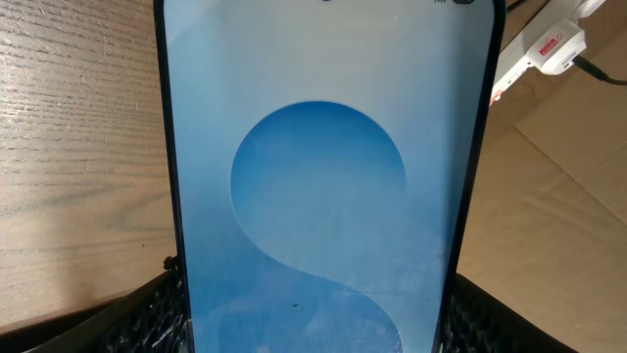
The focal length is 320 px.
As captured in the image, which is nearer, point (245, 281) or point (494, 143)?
point (245, 281)

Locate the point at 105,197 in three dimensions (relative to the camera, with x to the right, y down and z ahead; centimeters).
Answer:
(-14.6, 1.4, 21.9)

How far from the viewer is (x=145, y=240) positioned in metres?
0.287

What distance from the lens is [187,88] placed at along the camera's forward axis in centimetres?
7.1

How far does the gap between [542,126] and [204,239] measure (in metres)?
0.842

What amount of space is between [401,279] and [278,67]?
2.41 inches

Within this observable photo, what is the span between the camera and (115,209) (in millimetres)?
233

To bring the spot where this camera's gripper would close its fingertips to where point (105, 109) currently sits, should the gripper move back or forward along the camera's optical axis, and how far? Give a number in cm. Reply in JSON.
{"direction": "forward", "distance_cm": 7.3}

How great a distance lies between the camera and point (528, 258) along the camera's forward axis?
74.3 cm

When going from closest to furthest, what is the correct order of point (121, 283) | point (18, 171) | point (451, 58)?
point (451, 58), point (18, 171), point (121, 283)

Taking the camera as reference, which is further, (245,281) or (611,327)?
(611,327)

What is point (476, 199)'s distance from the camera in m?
0.816

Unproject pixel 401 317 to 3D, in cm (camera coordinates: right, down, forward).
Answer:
(2.3, 3.8, 8.7)

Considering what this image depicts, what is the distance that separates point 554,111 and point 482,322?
2.680 ft

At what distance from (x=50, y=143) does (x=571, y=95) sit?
87.3 centimetres

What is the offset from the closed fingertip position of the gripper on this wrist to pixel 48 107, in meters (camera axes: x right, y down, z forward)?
(-0.128, -0.067, 0.057)

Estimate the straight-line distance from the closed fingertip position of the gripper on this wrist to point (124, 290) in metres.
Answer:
0.330

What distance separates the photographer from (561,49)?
1.093 feet

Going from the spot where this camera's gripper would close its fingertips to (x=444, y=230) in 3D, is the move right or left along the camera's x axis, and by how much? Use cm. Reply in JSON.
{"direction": "right", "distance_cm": 3.3}

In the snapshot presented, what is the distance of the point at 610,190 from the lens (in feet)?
2.106

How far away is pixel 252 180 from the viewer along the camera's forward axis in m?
0.077

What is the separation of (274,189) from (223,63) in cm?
3.1

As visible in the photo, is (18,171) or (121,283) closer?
(18,171)

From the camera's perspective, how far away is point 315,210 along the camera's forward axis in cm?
7.9

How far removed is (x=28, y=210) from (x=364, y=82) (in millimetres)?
226

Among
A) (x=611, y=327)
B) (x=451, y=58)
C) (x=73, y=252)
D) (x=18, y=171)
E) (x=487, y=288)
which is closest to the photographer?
(x=451, y=58)

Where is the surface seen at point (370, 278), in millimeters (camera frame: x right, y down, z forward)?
(14, 27, 84)
